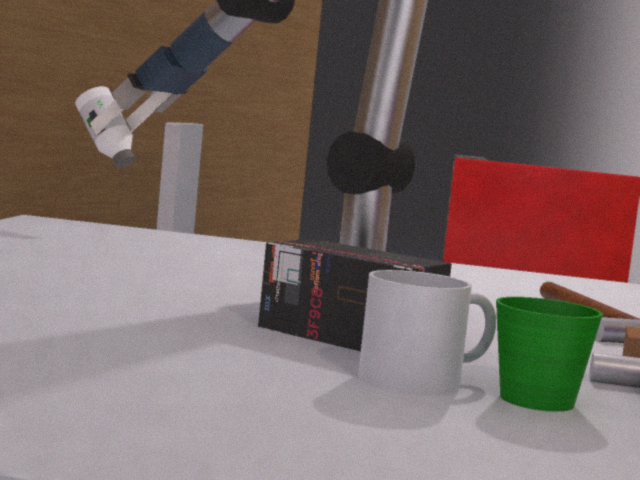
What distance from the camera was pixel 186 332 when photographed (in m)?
1.021

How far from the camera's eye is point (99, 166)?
16.121ft

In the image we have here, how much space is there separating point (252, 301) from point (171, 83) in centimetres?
41.4

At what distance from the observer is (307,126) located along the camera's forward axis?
6417 millimetres

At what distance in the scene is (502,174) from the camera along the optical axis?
2.489 m

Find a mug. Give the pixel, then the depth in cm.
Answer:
[419, 332], 86.7 cm

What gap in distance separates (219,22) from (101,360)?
66.3 centimetres

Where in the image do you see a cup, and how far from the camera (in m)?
(543, 350), 0.850 m

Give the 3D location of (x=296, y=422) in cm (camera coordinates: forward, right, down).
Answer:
(76.1, -1.7, 12.9)

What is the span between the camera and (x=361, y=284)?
1.010 metres

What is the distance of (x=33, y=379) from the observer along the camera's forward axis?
0.803m

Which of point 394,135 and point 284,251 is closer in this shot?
point 284,251

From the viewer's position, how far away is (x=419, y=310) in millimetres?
865

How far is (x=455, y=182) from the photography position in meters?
2.502

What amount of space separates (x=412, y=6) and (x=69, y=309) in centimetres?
50.7

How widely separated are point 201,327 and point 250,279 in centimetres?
32.8

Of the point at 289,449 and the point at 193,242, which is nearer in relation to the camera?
the point at 289,449

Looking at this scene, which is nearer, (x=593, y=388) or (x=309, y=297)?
(x=593, y=388)

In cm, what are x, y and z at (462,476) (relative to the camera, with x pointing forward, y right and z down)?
(67.9, 9.0, 15.0)
